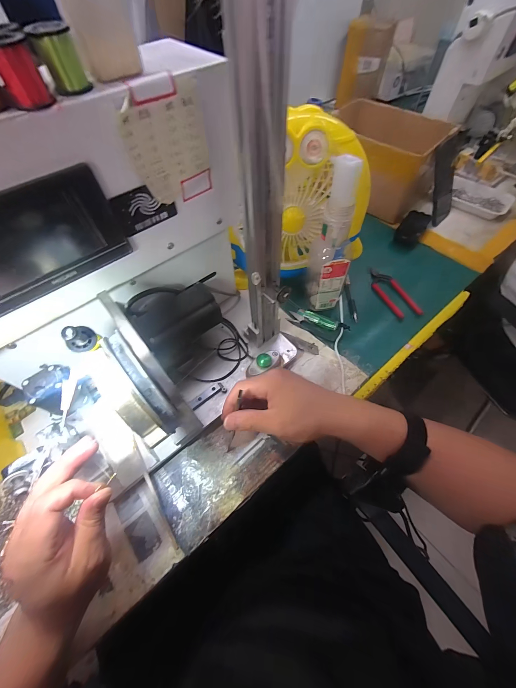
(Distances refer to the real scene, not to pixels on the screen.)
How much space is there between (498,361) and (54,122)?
3.078ft

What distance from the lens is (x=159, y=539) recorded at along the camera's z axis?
334 millimetres

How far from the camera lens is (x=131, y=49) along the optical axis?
0.198 meters

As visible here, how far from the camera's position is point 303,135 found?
0.338 meters

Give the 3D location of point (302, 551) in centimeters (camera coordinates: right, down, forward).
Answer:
(8.1, 37.4, 48.0)

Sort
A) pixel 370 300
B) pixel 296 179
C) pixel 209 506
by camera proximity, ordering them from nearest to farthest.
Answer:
pixel 209 506 < pixel 296 179 < pixel 370 300

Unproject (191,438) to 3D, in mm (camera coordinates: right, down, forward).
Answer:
(-93, 133, 374)

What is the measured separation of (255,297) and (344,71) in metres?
1.109

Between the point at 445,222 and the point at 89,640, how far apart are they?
0.953 meters

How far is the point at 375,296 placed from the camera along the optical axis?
0.519m

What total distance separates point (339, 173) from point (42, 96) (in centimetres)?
29.5

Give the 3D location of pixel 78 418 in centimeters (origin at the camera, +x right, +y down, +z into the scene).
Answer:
(-25.9, 10.7, 38.3)

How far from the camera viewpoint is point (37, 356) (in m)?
0.335

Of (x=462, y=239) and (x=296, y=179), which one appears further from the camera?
(x=462, y=239)

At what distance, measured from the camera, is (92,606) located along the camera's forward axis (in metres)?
0.300

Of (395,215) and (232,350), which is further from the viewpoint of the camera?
(395,215)

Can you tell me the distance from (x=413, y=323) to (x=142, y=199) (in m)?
0.460

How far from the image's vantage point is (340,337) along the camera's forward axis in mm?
465

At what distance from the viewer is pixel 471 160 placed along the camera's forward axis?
679 mm

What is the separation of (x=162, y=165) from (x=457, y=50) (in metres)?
0.775

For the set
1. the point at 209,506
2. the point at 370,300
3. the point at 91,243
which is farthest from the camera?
the point at 370,300

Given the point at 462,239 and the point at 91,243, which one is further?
the point at 462,239

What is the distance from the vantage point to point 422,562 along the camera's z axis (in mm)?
411
